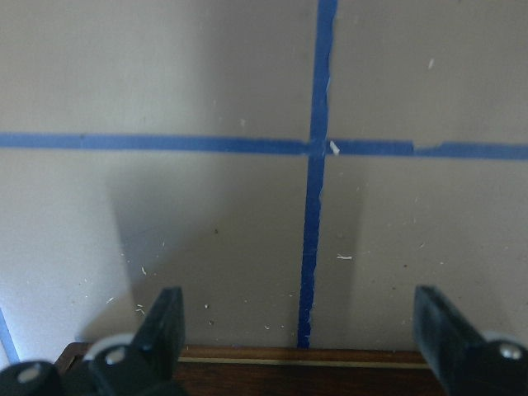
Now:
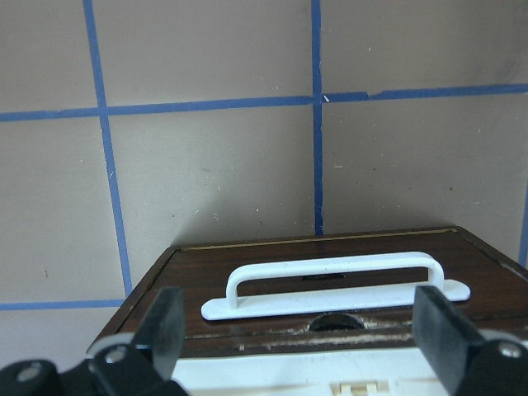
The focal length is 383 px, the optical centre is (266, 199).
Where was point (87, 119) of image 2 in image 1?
out of view
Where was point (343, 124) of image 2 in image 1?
[361, 193]
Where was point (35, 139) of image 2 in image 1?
out of view
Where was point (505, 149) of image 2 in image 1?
out of view
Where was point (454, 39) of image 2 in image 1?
out of view
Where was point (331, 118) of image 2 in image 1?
[340, 181]
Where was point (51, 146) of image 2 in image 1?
out of view
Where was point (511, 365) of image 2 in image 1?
on the gripper
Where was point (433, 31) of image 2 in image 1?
out of view
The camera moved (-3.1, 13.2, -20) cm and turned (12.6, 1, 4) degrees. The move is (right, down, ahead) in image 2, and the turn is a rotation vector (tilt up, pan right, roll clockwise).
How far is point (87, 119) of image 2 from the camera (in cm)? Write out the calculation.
Same point in image 1: out of view, so can't triangulate
Estimated depth: about 44.7 cm
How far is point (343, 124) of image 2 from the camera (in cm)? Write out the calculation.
Same point in image 1: (361, 193)
Lens distortion: small
Corrected for the turn = (361, 193) rotated by (-12.6, -1, -4) degrees = (358, 272)
Parallax in y = 272 - 124 = 148 px
Pixels from centre = 272 - 199 = 73 px
Depth = (focal length * move down - pixels from centre * move ahead) / parallax = (383 * 13.2 - 73 * (-20)) / 148 = (5055.6 - (-1460)) / 148 = 6515.6 / 148 = 44.0 cm
